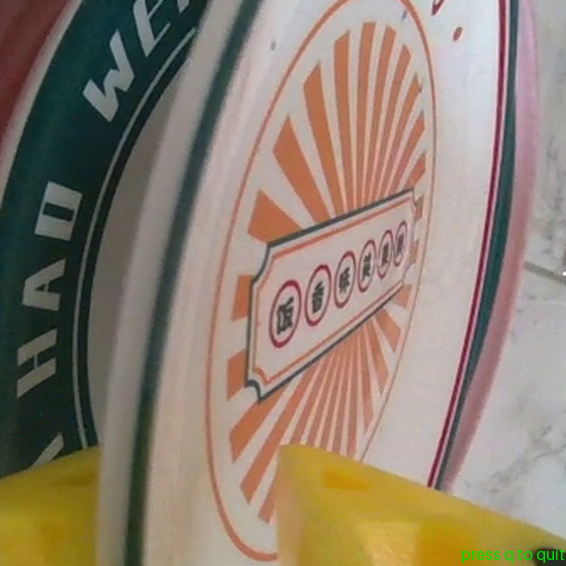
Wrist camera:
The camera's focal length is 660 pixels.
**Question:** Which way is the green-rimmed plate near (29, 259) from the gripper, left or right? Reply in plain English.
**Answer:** Confirmed: left.

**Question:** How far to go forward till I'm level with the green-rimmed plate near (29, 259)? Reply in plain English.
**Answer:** Close to 1.8 centimeters.

